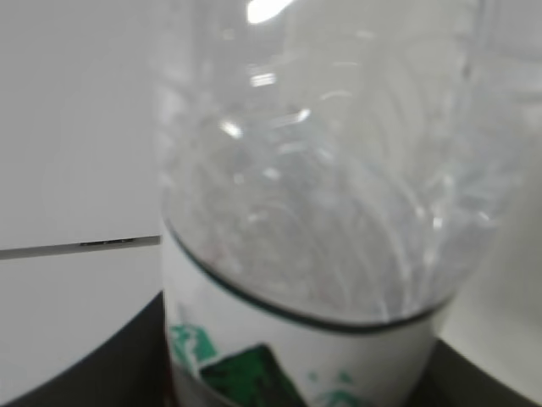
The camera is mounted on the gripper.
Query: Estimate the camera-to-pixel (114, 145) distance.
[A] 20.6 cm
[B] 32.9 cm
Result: B
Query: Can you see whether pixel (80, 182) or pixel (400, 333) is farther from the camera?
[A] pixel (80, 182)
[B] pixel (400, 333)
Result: A
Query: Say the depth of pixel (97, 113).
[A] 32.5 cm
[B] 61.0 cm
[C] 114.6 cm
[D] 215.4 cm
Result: A
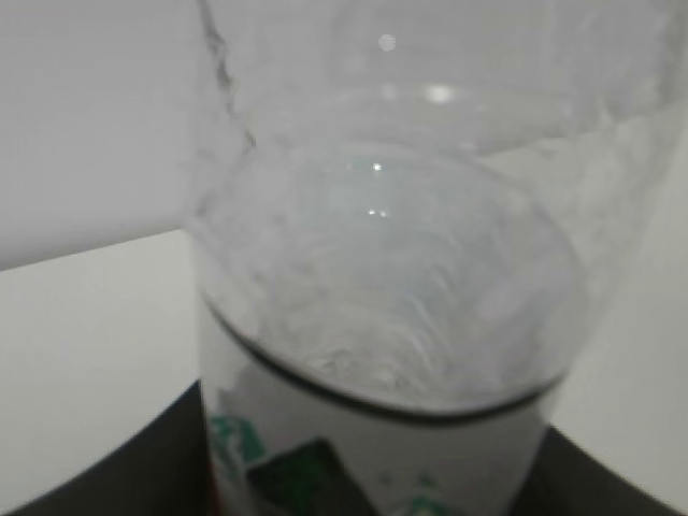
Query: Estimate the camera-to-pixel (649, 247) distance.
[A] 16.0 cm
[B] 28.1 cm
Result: B
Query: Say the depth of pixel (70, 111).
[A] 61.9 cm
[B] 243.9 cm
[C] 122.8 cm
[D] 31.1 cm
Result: D
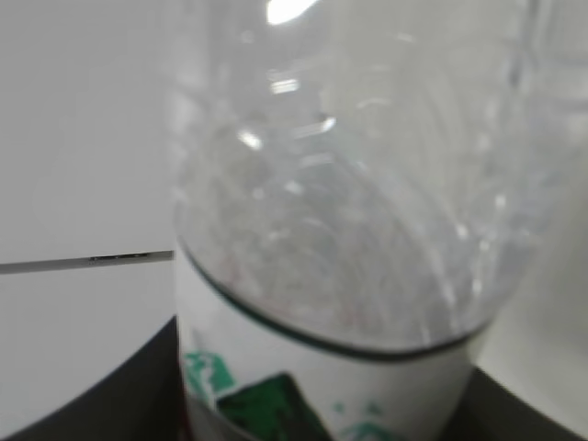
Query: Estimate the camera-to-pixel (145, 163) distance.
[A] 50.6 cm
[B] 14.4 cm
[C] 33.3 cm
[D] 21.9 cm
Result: C
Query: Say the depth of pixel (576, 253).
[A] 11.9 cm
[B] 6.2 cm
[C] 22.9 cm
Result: C
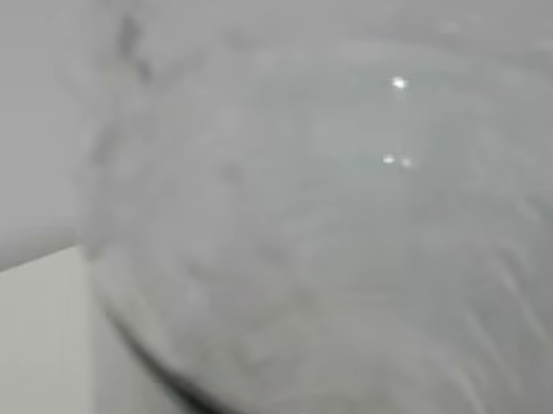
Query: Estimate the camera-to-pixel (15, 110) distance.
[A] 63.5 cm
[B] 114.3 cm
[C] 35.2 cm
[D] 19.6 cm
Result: C
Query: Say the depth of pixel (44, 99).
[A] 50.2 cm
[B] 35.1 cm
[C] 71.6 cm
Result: B
